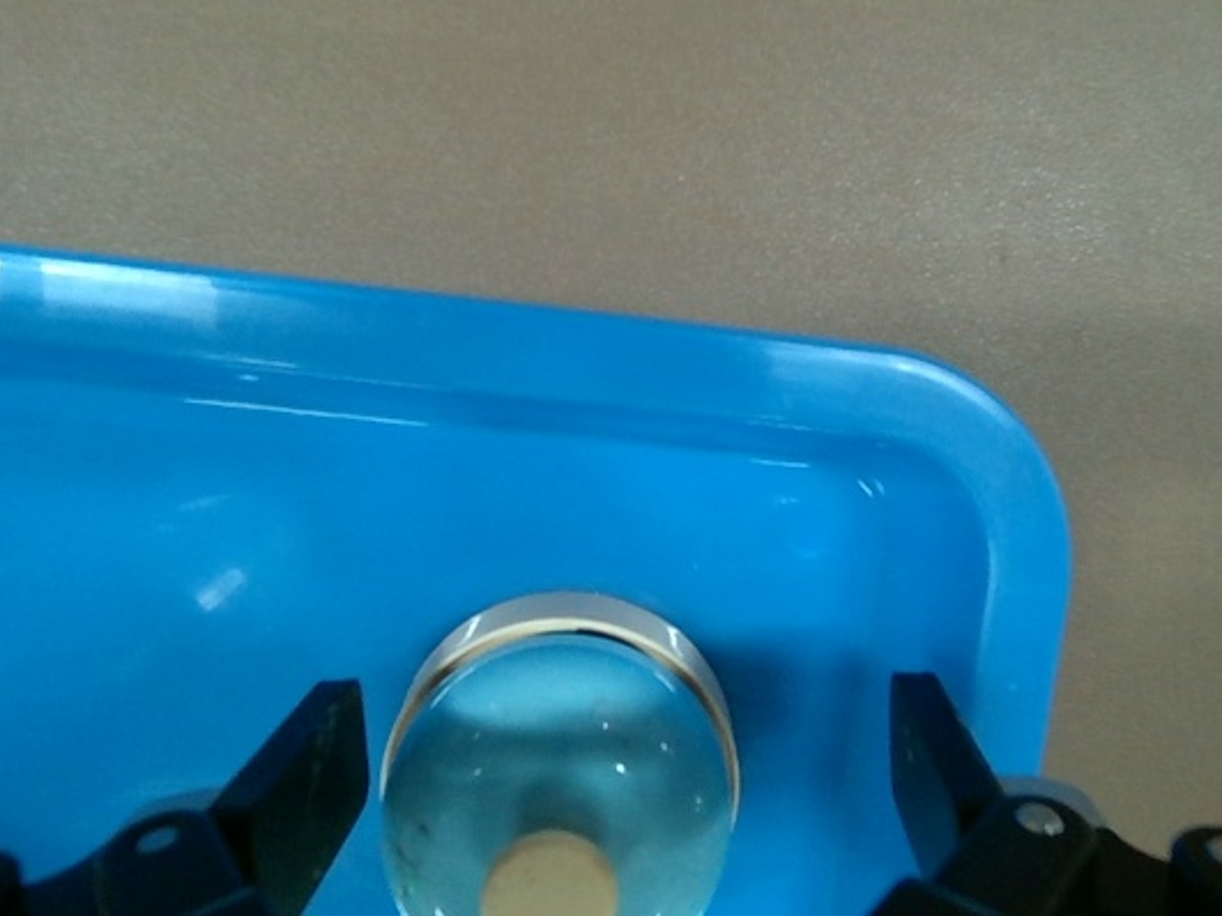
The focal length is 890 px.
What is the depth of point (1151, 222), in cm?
17.3
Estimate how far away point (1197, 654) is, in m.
0.18
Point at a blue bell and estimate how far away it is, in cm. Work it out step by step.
Location: (562, 756)
Edges: (385, 753), (737, 753)
Apparent size = 737 - 385 = 352 px
Physical size ~ 5.8 cm
Distance from the camera = focal length * physical size / apparent size = 890 * 5.8 / 352 = 14.7 cm
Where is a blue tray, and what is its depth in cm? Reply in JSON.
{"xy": [958, 479], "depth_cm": 14.1}
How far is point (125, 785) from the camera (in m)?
0.17
